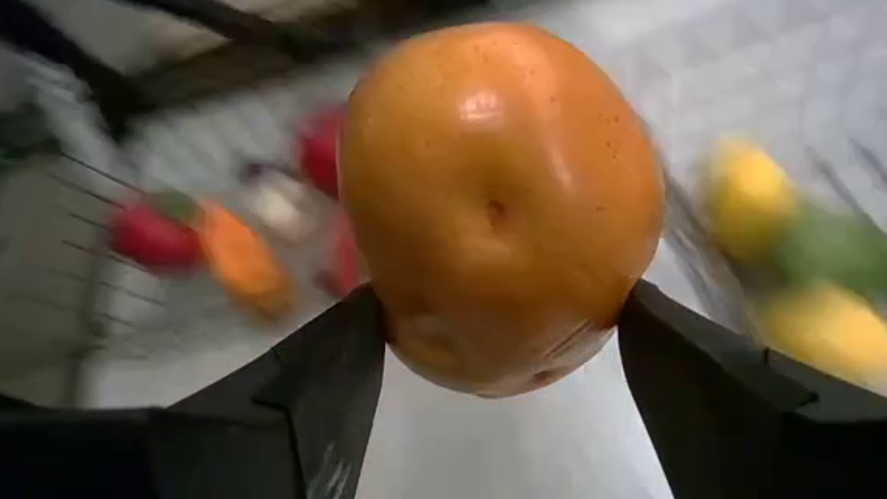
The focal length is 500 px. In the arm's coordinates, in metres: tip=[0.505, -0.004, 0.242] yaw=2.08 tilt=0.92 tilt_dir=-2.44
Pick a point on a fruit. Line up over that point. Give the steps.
Fruit: at (500, 205)
Going straight down, the gripper lands at: (499, 306)
Offset right in the picture ≈ 0.006 m
Offset up in the picture ≈ 0.005 m
Picture right, in the arm's axes = (cos(yaw), sin(yaw)) = (cos(2.08), sin(2.08)) = (-0.487, 0.873)
Picture up, in the arm's axes = (-sin(yaw), cos(yaw)) = (-0.873, -0.487)
Move = offset right × picture right + offset up × picture up = 0.006 × (-0.487, 0.873) + 0.005 × (-0.873, -0.487) = (-0.007, 0.003) m
Target = tip + move = (0.505, -0.004) + (-0.007, 0.003) = (0.498, -0.001) m
Length of the move = √((-0.007)² + 0.003²) = 0.008 m
Lined up already (within 0.02 m)? 0.008 < 0.02, so yes
